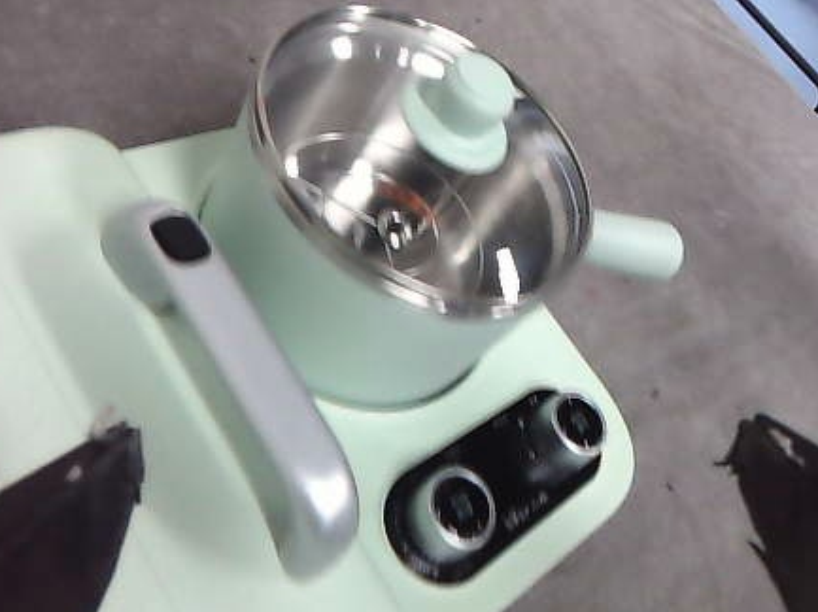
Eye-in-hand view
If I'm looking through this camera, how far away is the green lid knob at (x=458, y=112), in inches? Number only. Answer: 13.2
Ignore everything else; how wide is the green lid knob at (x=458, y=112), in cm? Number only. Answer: 4.4
